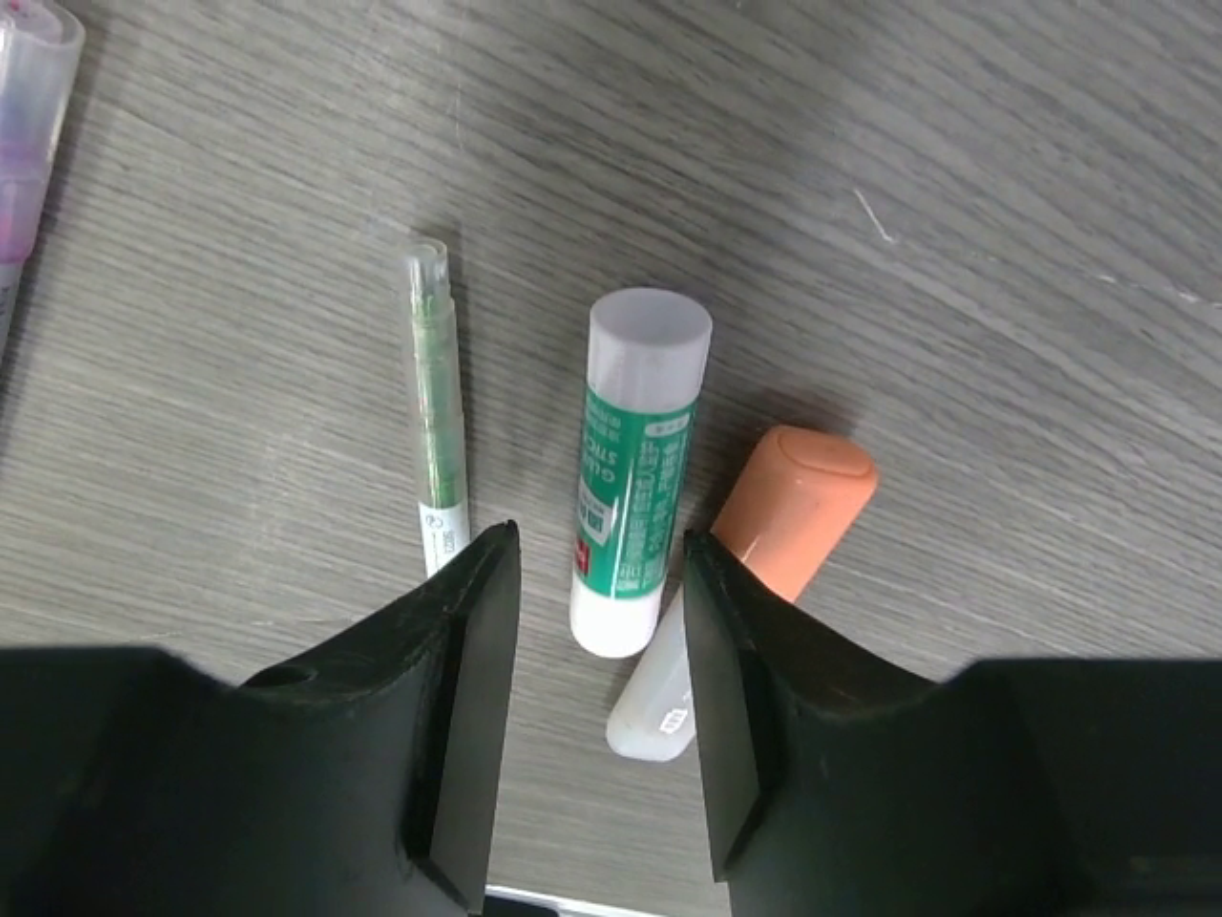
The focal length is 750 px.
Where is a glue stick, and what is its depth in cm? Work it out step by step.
Pixel: (629, 480)
Edge pixels: (580, 469), (683, 476)
Span in the image = sqrt((683 - 580)^2 + (476 - 469)^2) = 103 px
Physical span ≈ 1.8 cm
Depth = focal length * physical span / span in the image = 750 * 1.8 / 103 = 13.1 cm
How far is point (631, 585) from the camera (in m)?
0.148
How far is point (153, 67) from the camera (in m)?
0.104
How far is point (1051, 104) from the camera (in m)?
0.108
